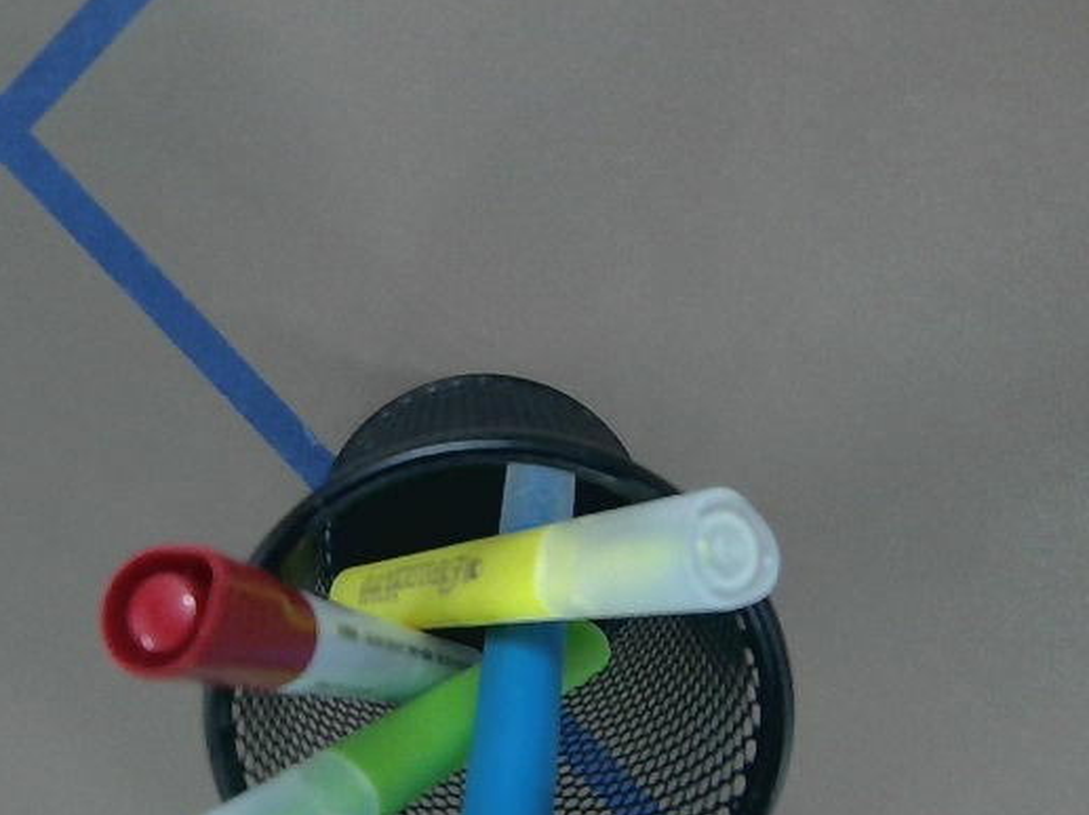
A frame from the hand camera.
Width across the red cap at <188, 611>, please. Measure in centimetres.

1.5 cm

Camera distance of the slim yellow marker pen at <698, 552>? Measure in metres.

0.125 m

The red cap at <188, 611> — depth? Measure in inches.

4.4 in

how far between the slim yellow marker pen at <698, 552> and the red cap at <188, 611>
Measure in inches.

2.5 in

